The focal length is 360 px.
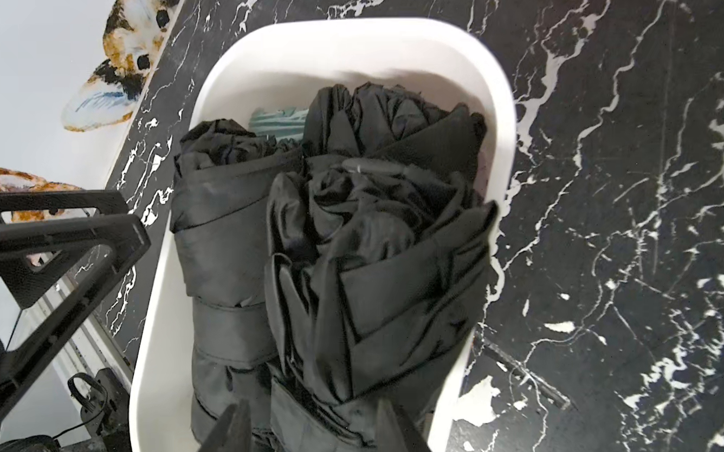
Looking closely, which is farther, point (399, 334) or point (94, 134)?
point (94, 134)

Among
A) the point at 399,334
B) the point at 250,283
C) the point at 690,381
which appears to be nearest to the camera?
the point at 399,334

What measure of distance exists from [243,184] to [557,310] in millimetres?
209

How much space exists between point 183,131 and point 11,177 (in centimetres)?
23.8

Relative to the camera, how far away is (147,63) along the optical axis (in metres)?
0.468

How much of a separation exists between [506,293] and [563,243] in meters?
0.045

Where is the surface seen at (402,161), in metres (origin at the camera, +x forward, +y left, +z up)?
(0.148, -0.015, 0.024)

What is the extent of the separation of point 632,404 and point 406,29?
231mm

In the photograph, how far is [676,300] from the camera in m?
0.229

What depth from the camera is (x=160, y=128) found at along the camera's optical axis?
396mm

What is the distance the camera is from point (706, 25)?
233 mm

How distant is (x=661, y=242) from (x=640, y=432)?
0.100m

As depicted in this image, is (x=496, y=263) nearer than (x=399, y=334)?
No

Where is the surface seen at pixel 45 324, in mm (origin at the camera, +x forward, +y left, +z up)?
(112, 109, -32)

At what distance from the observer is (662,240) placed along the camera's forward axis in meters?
0.233

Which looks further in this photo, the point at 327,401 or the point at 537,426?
the point at 537,426

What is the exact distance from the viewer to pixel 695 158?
230 millimetres

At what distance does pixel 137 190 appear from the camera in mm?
401

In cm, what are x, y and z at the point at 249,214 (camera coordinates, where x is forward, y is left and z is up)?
(14.5, 4.8, 0.4)

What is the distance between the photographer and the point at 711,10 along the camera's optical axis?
0.233 metres

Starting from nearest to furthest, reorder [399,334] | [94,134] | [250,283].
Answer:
[399,334] < [250,283] < [94,134]

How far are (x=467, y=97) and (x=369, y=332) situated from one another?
102 mm

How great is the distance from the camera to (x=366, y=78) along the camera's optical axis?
0.620 feet
